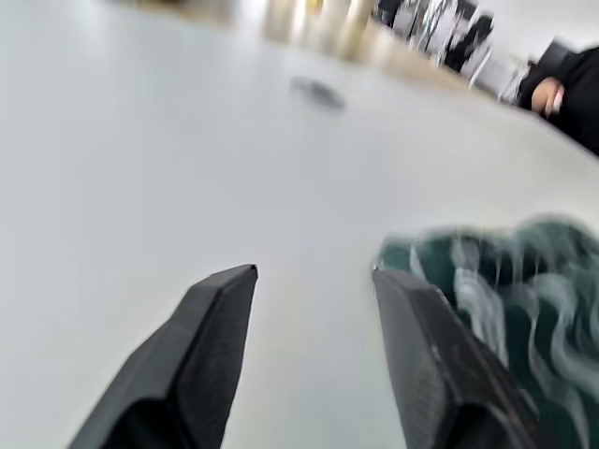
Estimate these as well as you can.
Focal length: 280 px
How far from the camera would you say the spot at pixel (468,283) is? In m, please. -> 0.138
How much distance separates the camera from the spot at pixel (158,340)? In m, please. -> 0.061
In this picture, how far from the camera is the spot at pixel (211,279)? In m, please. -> 0.080
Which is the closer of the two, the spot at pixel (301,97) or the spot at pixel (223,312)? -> spot at pixel (223,312)
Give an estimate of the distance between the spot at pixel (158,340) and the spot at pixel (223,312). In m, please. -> 0.016
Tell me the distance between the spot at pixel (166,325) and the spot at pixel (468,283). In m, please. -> 0.133
